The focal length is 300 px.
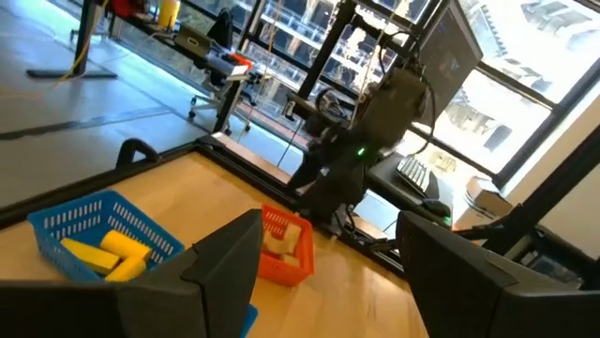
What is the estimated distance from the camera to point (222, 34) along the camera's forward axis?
9.149 ft

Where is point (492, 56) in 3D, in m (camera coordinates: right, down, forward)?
(1.886, -1.142, 2.983)

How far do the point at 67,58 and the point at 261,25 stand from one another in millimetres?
2004

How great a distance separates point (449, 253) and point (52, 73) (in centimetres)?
340.4

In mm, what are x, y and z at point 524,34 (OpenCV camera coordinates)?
(2105, -1304, 2847)

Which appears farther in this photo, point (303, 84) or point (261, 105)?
point (261, 105)

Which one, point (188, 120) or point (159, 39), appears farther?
point (188, 120)

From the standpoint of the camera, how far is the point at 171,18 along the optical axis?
2.23 meters

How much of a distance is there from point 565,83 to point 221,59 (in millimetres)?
3143

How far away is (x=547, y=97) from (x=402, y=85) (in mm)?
3355

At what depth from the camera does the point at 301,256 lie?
0.58 m

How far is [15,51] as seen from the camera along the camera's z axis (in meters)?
2.63

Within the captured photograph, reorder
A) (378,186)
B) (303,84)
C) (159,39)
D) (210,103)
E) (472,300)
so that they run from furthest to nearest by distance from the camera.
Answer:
1. (210,103)
2. (159,39)
3. (303,84)
4. (378,186)
5. (472,300)

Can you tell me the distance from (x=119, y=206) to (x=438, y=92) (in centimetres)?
114.9

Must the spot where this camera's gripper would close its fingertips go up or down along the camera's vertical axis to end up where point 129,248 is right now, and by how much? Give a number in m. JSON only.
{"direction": "down", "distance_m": 0.088}

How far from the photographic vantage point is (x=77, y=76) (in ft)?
9.05

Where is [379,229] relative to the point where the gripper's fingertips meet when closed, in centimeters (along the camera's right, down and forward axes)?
(20.0, 13.9, 72.3)

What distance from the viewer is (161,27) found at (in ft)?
6.93

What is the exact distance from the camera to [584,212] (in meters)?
2.54

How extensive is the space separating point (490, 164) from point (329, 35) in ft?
9.45

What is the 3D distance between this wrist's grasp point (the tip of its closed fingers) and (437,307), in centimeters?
4.3

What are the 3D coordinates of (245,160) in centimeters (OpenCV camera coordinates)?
(-15.7, -3.2, 82.9)

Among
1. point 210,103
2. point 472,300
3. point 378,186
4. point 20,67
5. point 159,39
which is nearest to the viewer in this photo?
point 472,300

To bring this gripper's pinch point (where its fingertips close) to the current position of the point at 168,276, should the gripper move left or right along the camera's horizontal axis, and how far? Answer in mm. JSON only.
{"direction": "left", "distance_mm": 38}

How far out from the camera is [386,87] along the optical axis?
0.49 meters

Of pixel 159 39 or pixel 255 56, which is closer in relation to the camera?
pixel 159 39

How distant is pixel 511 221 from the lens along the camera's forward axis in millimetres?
631
